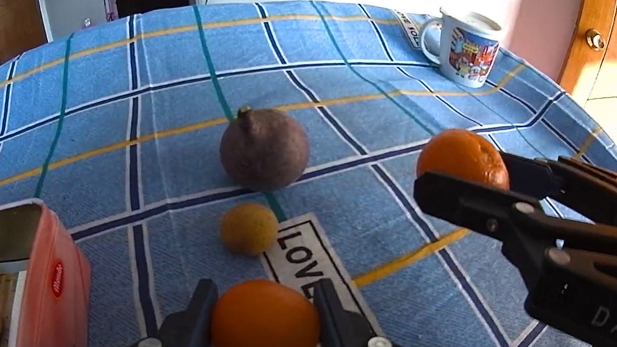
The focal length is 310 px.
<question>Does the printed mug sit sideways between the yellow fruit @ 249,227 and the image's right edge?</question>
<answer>yes</answer>
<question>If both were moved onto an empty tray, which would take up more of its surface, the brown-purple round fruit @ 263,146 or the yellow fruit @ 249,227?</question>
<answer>the brown-purple round fruit</answer>
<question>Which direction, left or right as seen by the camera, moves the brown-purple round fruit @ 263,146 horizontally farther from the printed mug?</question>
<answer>left</answer>
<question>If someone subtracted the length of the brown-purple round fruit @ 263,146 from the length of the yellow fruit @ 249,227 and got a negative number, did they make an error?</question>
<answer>no</answer>
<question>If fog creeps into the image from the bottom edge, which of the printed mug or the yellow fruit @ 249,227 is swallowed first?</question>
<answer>the yellow fruit</answer>
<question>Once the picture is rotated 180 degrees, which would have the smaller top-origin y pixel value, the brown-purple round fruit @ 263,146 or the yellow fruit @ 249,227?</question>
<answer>the yellow fruit</answer>
